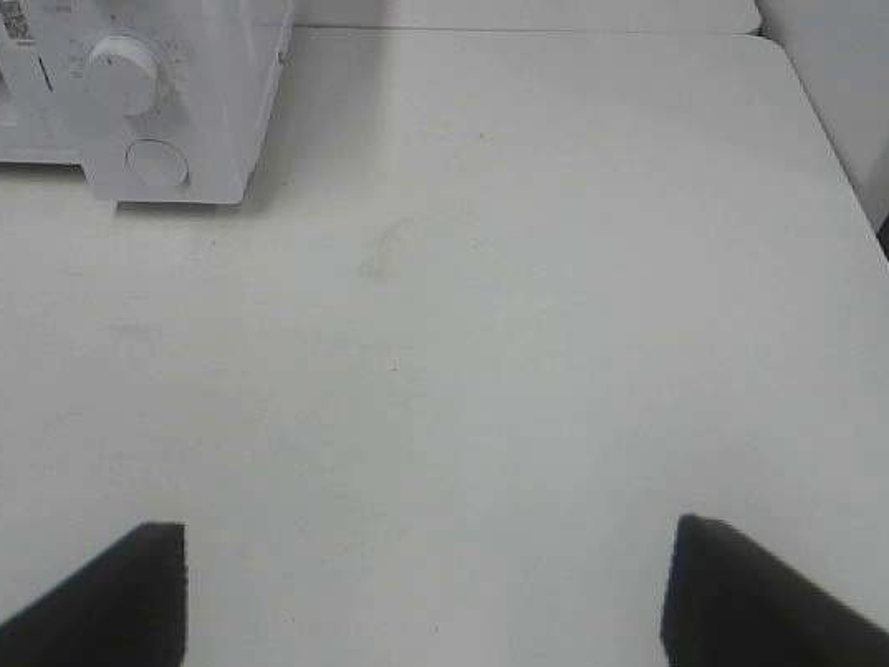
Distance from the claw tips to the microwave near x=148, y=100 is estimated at 15.3 inches.
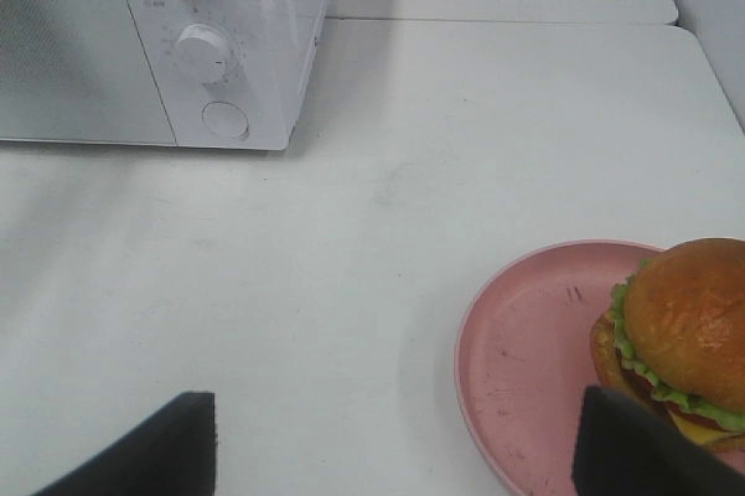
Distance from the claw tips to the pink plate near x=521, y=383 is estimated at 11.4 inches.
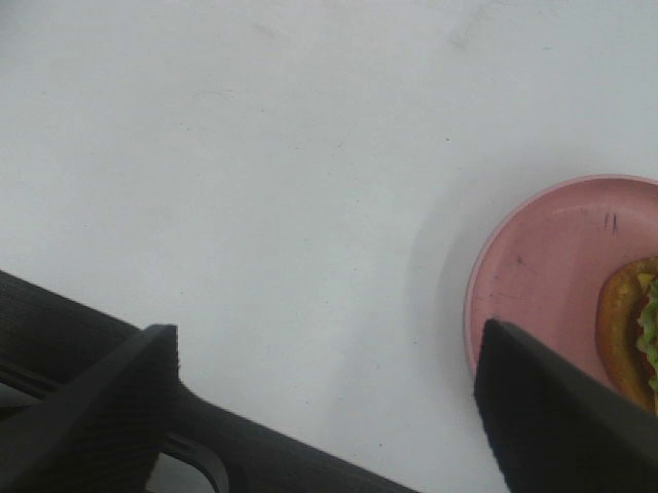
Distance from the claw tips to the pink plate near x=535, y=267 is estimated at 10.5 inches.
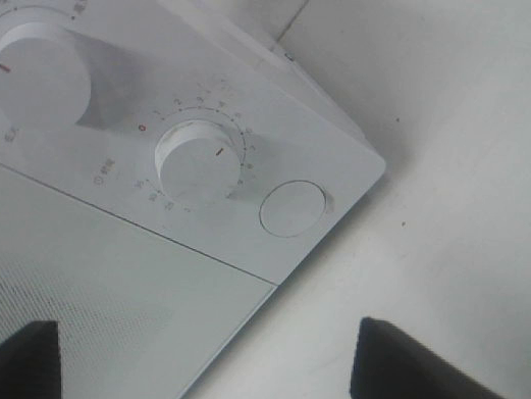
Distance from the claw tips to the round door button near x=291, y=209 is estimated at 6.1 inches.
